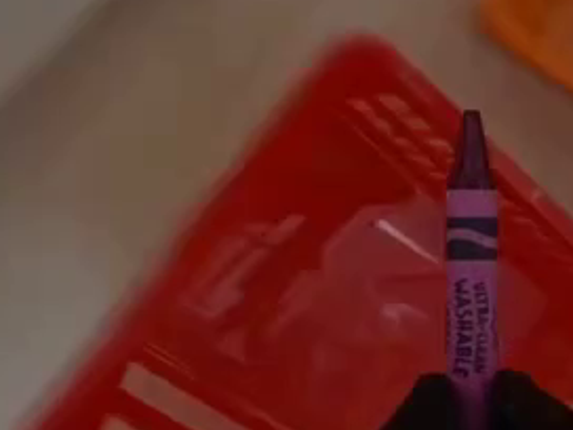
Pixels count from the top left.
* **the surface at [531, 207] to the surface at [97, 203] dist:** 5 in
* **the surface at [76, 289] range from camera:** 8 in
* **distance the surface at [496, 1] to the surface at [487, 228]:** 4 in
* **farther of the surface at [487, 228] and the surface at [531, 207]:** the surface at [531, 207]
* **the surface at [97, 203] camera depth:** 8 in
